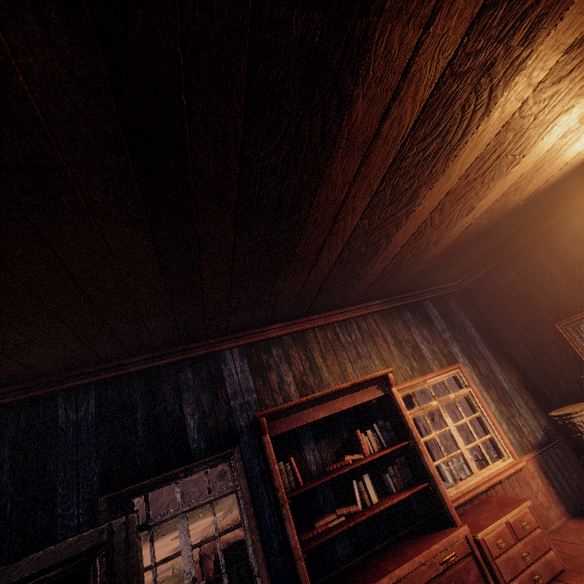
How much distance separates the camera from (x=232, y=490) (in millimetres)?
3533

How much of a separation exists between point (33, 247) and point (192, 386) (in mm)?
2677

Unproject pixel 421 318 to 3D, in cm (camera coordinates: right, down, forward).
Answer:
(246, 50, 557)

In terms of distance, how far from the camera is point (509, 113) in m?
2.39

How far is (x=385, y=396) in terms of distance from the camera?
4.24 m

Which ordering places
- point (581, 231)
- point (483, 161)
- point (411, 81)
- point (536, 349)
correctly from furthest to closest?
1. point (536, 349)
2. point (581, 231)
3. point (483, 161)
4. point (411, 81)

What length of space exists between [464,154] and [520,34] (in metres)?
0.91

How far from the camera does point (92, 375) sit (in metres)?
3.83

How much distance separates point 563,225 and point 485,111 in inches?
131

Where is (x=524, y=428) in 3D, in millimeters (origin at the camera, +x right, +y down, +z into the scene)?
(3865, 2270, 4859)

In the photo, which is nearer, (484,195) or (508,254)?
(484,195)

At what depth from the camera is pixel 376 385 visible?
414 centimetres

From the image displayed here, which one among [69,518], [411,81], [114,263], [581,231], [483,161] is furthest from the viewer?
[581,231]

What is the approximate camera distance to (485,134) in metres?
2.52

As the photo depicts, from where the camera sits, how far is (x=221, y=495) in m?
3.51

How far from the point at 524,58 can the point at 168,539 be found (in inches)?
1170

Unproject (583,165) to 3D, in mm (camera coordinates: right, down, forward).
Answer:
(3586, -1555, 3592)

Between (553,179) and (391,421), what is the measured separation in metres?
3.78

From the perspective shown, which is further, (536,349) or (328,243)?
(536,349)

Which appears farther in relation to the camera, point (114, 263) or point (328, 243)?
point (328, 243)

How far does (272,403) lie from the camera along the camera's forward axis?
4191 millimetres

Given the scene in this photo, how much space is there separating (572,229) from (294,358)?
4.54 metres

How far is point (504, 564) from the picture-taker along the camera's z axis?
3.22 meters
